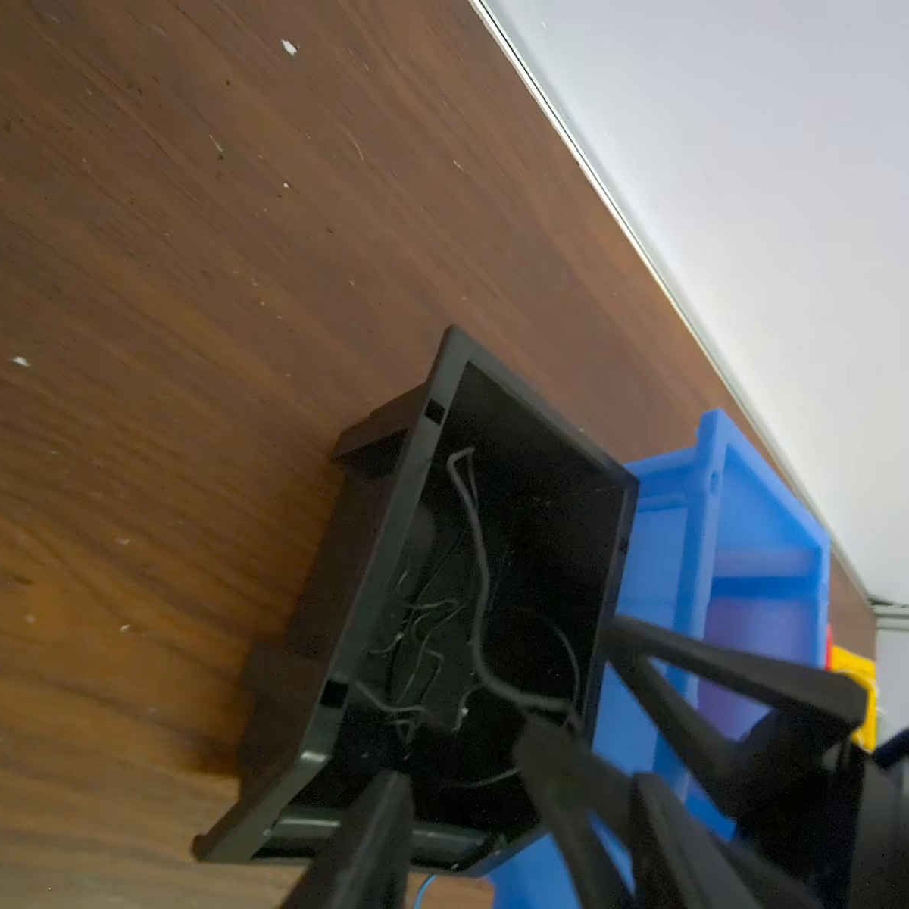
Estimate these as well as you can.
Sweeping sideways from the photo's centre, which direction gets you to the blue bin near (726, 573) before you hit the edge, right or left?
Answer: right
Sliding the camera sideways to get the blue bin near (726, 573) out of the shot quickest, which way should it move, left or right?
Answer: left
